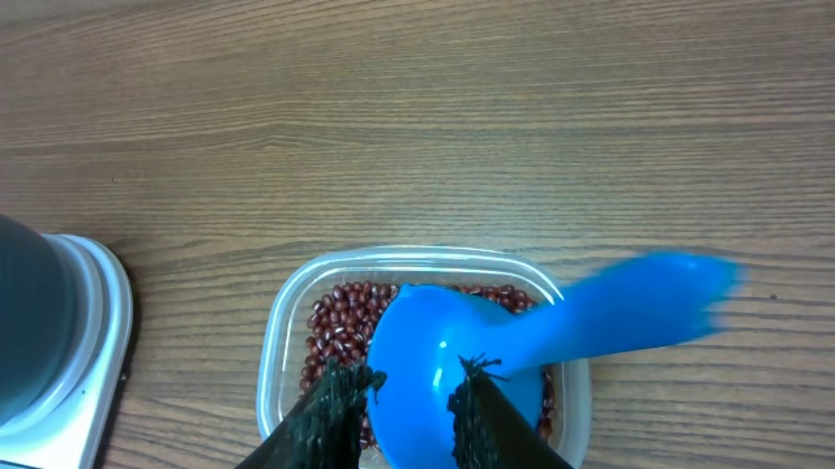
jaw tips to the container near (282, 325) forward along the tool axis - 0.111 metres
sideways move to the container near (282, 325) - left 0.070 metres
